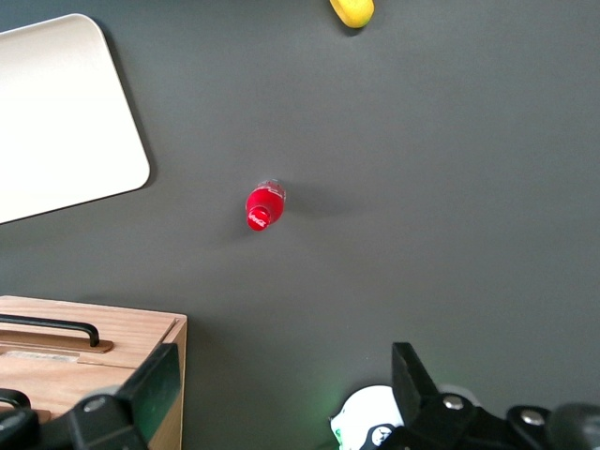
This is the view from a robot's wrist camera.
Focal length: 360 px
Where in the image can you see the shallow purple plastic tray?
Not found.

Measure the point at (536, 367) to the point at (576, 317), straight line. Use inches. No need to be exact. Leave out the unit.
5

